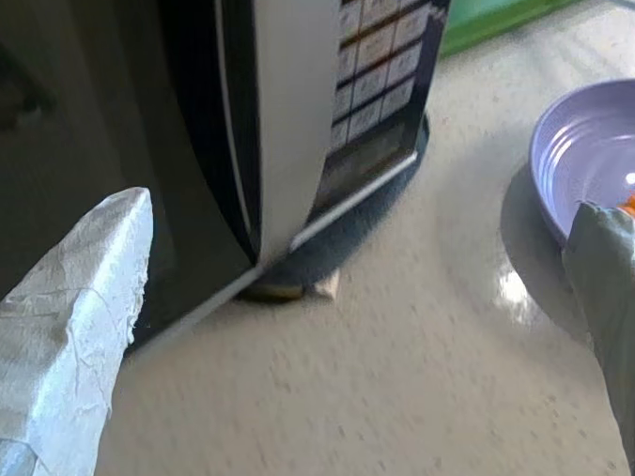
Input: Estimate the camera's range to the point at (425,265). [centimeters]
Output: about 35.1 cm
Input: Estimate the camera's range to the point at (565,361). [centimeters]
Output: about 32.1 cm
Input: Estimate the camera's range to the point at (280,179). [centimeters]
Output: about 23.1 cm
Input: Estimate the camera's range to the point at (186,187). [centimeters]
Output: about 23.6 cm
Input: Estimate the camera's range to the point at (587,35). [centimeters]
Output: about 49.2 cm
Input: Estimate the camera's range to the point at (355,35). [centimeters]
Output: about 23.8 cm
